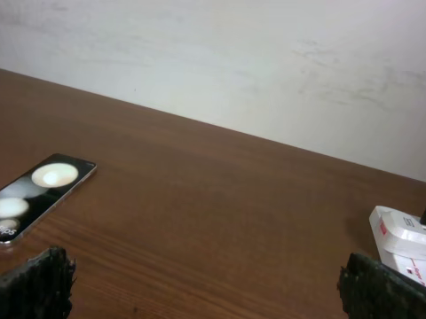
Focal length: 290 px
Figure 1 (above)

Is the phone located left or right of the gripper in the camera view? left
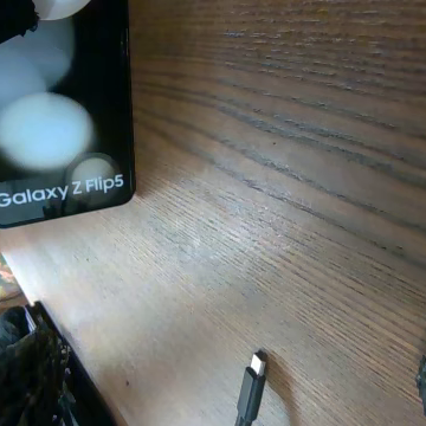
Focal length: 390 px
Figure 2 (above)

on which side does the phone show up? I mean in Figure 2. left
